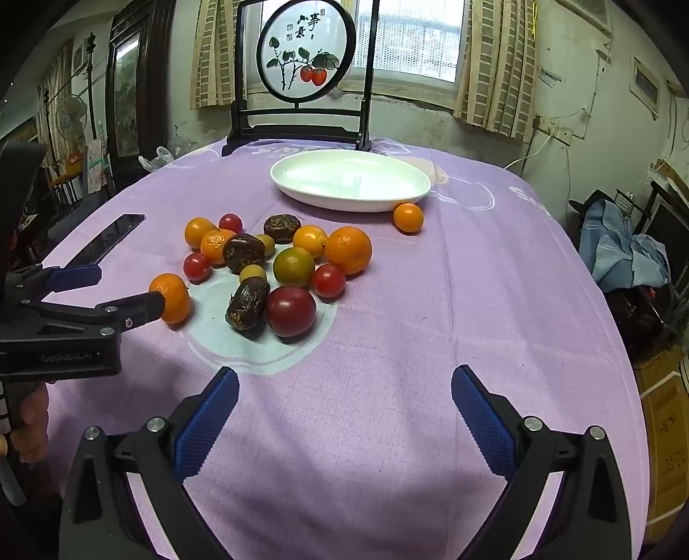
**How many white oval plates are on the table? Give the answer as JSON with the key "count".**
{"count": 1}

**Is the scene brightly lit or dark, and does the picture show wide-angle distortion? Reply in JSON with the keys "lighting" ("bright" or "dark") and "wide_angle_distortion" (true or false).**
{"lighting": "bright", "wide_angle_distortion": true}

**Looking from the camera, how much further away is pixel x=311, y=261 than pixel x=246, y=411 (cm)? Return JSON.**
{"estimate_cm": 7}

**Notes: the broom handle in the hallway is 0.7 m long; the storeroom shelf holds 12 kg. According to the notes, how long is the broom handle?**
0.7 m

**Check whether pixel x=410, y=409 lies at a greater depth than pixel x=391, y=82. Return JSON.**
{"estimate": false}

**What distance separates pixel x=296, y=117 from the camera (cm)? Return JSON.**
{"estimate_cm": 107}

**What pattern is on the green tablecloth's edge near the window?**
The tablecloth is purple, not green.

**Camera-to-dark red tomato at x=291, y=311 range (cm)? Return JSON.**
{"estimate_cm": 18}

